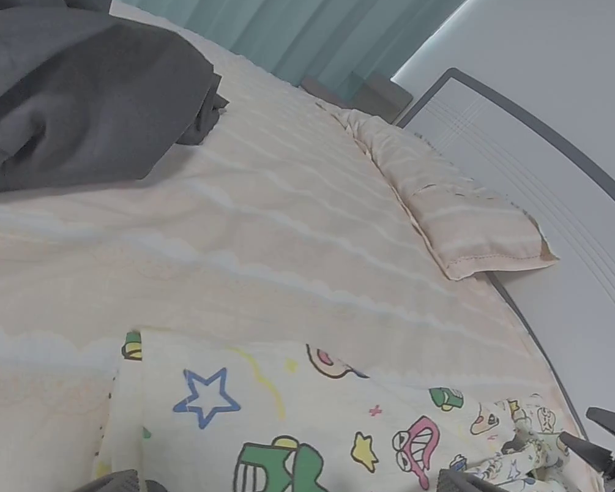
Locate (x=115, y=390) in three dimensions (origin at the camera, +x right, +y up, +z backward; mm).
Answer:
(-71, -50, -96)

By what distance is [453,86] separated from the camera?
3.911ft

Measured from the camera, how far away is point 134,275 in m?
0.151

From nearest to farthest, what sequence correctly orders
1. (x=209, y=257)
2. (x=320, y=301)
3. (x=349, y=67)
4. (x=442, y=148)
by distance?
(x=209, y=257) < (x=320, y=301) < (x=442, y=148) < (x=349, y=67)

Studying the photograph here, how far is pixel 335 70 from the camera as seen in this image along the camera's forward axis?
151.9 cm

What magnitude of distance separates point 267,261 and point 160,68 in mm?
150

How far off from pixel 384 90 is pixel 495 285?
1068 millimetres

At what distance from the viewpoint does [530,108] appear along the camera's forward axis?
934 mm

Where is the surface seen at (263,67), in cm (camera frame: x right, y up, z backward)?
(-18.2, 80.2, -135.7)

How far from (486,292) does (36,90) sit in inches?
33.50

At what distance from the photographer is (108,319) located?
125 mm

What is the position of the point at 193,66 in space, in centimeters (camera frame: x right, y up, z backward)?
(-7.5, 12.8, -20.5)

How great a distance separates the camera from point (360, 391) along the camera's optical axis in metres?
0.159

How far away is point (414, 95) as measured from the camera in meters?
1.377

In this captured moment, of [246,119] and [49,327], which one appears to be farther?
[246,119]

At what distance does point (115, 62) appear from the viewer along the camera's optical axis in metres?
0.155

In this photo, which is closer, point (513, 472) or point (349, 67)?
point (513, 472)

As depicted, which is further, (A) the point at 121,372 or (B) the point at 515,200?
(B) the point at 515,200

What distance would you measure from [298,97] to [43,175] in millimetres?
915

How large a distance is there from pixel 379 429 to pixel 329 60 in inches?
64.78

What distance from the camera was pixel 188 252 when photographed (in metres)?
0.189

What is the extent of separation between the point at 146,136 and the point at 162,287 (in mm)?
104

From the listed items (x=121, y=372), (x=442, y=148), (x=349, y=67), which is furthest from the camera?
(x=349, y=67)
